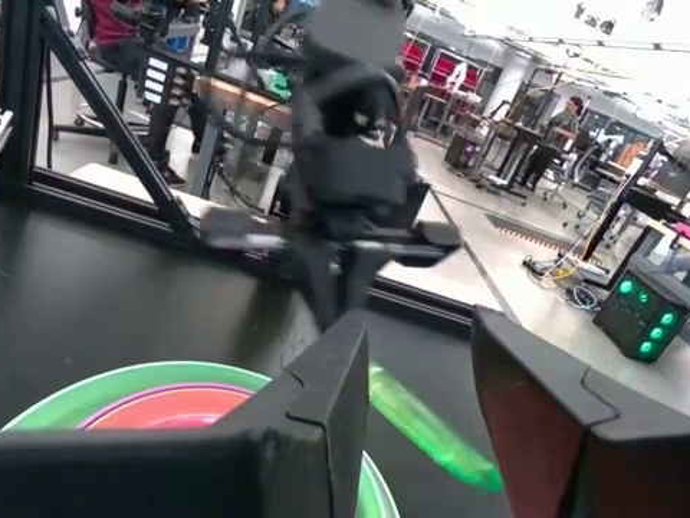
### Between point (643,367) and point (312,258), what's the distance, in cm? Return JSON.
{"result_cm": 328.1}

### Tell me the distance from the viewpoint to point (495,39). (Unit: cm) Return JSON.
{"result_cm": 466.8}

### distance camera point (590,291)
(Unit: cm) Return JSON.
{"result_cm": 354.1}

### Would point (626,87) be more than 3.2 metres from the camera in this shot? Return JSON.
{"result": true}

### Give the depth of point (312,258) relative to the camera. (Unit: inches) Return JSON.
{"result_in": 11.9}

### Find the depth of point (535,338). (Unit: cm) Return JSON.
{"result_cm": 8.5}

